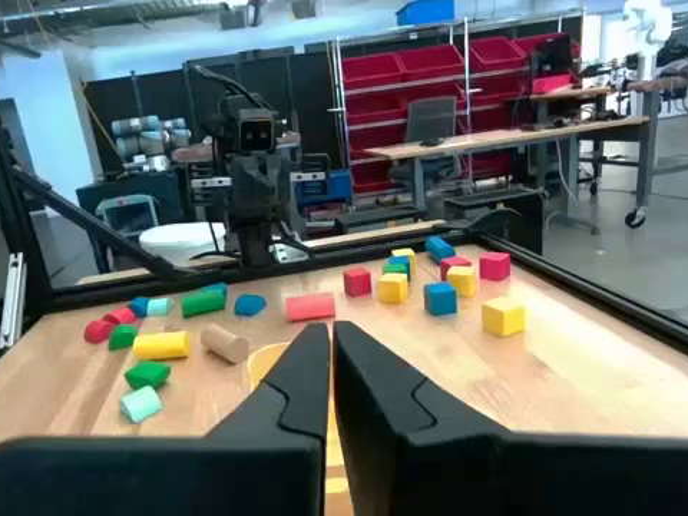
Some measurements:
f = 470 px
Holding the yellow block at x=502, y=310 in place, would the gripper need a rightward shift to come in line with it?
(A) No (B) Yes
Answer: (B)
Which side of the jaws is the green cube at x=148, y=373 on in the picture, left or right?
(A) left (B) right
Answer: (A)
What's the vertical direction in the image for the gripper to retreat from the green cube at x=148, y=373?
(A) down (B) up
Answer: (B)
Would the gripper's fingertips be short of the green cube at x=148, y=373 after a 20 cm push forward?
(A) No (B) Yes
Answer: (B)
